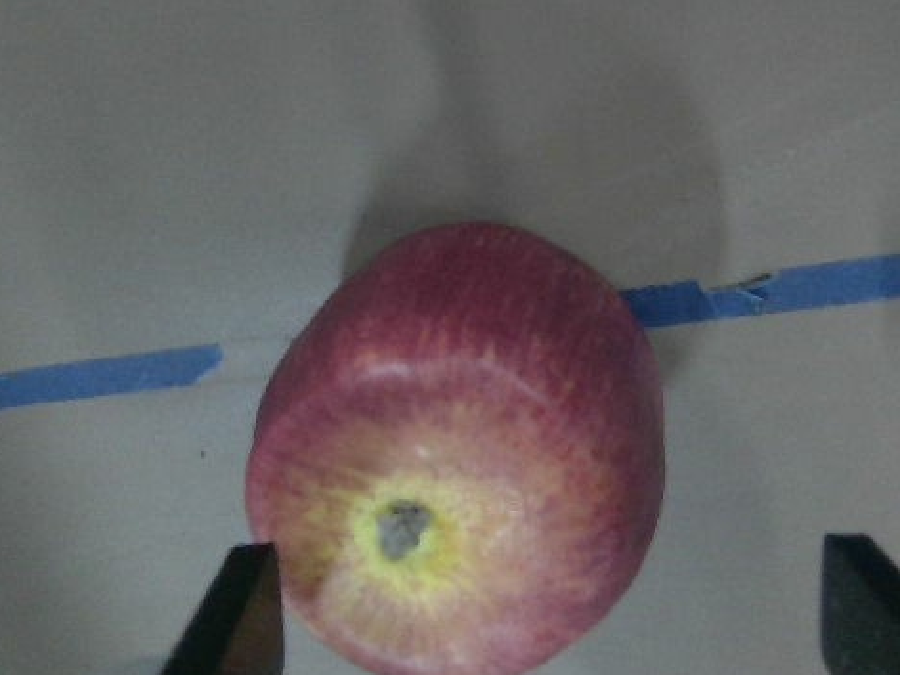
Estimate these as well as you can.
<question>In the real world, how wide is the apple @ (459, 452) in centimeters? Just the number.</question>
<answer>6.8</answer>
